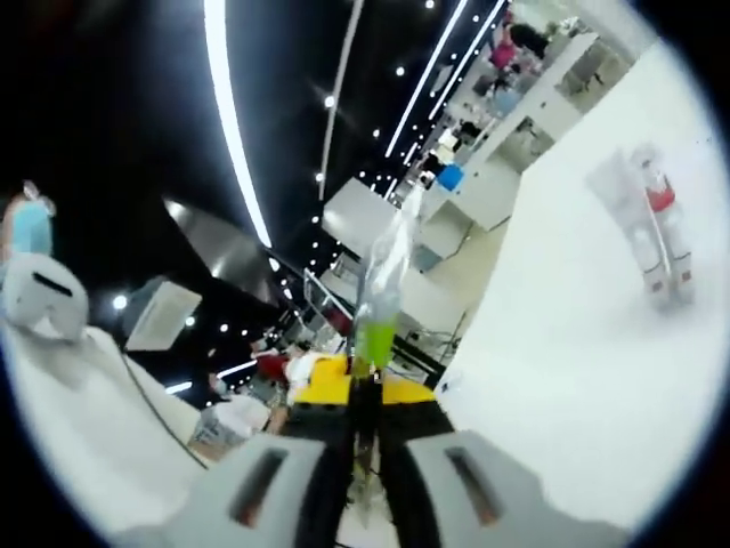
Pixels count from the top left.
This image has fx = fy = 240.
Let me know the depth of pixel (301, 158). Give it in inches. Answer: Close to 122.3 in.
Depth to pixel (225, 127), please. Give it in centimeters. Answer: That's 137.8 cm.
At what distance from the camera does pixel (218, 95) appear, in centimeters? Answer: Close to 109.3 cm.
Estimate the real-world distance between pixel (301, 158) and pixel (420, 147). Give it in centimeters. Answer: About 340.7 cm apart.
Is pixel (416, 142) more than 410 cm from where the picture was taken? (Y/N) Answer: Y
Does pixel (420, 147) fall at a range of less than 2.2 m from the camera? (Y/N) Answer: N
